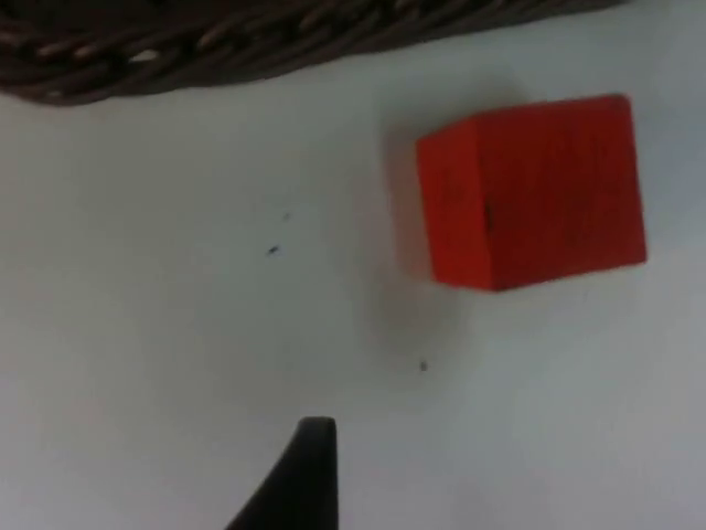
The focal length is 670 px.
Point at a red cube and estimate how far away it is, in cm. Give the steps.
Position in the image: (531, 188)
Opposite edges: (425, 209), (637, 180)
Apparent size = √((637 − 425)² + (209 − 180)²) = 214 px
True size ≈ 6.6 cm
Distance from the camera = focal length × true size ÷ apparent size = 670 × 6.6 ÷ 214 = 20.7 cm
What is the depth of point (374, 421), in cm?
23.3
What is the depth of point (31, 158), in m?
0.206
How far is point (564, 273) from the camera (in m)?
0.194
